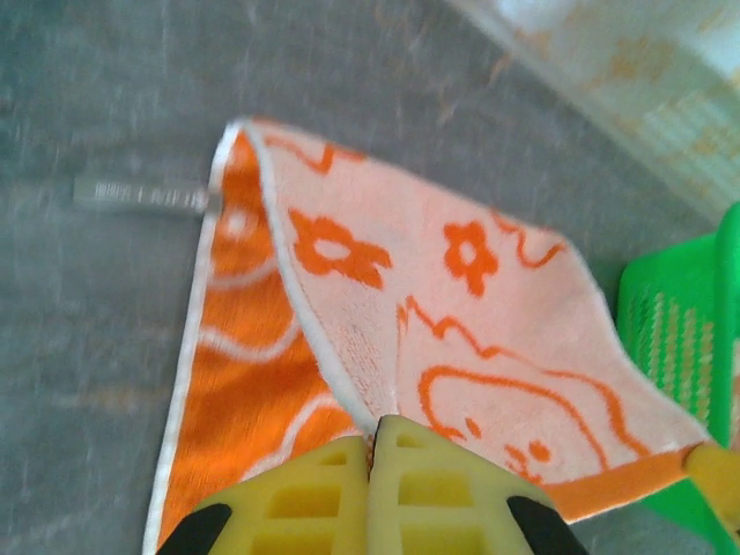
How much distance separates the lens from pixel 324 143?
0.843 ft

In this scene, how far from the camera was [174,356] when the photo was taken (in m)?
0.211

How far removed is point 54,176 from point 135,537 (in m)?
0.160

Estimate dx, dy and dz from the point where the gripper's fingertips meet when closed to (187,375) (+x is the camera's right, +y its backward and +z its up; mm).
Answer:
(-84, -118, -10)

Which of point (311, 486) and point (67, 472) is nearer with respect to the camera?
point (311, 486)

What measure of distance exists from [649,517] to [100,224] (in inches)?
18.59

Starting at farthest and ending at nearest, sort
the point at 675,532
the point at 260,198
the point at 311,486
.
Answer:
1. the point at 675,532
2. the point at 260,198
3. the point at 311,486

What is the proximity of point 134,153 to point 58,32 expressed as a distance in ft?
0.190

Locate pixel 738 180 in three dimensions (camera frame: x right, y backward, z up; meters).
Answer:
(0.405, -0.487, 0.106)

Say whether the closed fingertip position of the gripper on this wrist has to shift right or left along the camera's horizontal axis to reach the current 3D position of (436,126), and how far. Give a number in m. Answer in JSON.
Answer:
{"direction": "right", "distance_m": 0.047}

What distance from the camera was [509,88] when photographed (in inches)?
13.65

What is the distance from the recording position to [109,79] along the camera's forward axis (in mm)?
206

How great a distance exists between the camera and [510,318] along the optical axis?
27.8 cm

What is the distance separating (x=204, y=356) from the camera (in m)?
0.216

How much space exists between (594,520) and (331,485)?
37.6cm

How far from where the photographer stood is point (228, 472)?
21.5 cm

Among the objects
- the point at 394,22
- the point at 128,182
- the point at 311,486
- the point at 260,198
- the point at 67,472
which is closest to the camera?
the point at 311,486

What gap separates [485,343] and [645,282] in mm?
192

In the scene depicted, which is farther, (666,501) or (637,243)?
(637,243)

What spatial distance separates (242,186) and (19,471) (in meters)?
0.153

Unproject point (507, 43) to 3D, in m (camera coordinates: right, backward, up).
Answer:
(0.114, -0.359, 0.187)

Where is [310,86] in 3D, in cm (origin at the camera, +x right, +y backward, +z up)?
(-3.1, -25.9, 11.0)

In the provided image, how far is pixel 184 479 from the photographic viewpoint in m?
0.206

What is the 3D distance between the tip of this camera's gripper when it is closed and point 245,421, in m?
0.144

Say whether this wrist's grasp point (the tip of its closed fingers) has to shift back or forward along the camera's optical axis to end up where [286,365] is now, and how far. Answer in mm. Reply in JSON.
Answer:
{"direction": "forward", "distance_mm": 140}

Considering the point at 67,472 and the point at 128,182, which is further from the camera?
the point at 128,182

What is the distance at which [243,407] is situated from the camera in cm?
22.1
